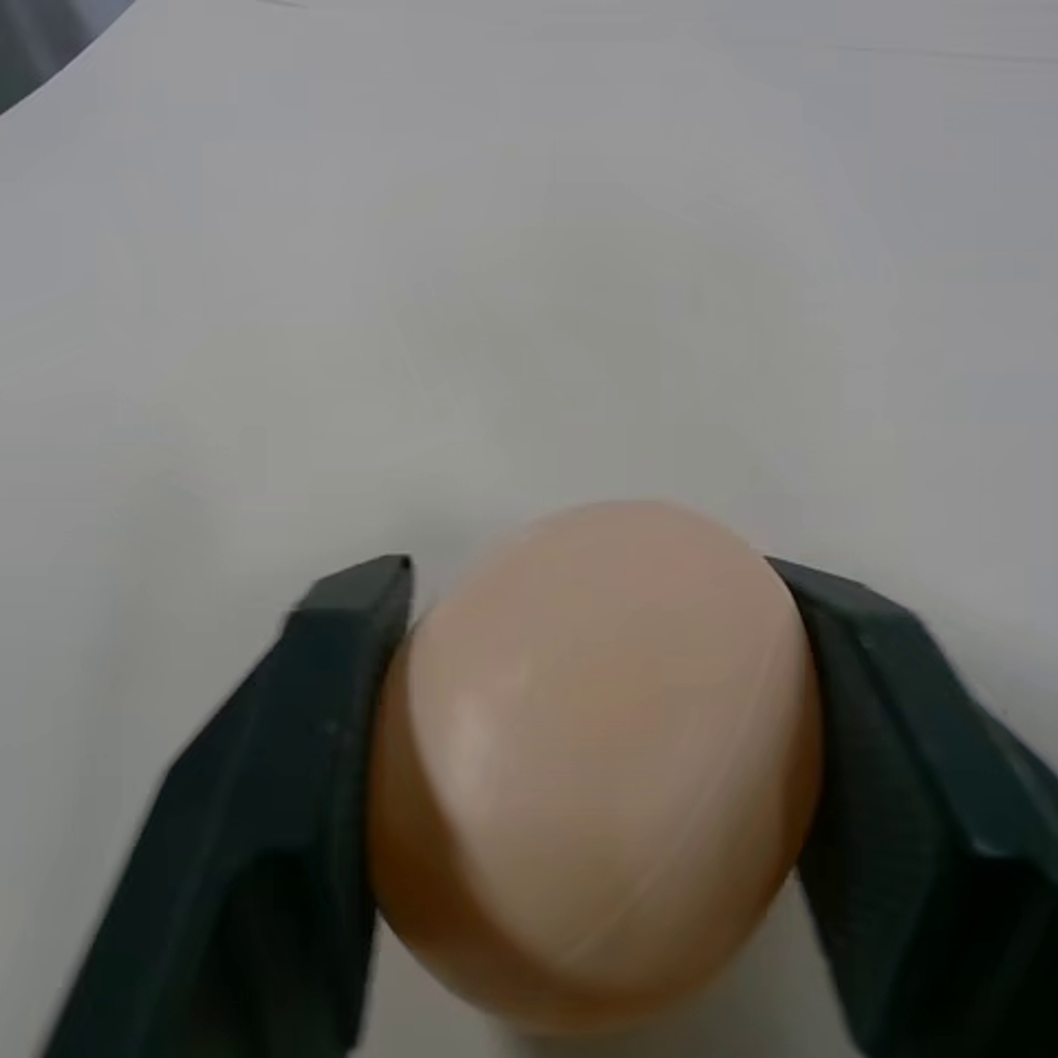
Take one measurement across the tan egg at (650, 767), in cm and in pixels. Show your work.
True size ≈ 3.7 cm
Opposite edges: (373, 767), (818, 767)
Apparent size = 818 - 373 = 445 px
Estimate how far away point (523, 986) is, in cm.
6.6
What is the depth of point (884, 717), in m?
0.066
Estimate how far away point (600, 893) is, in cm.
6.4
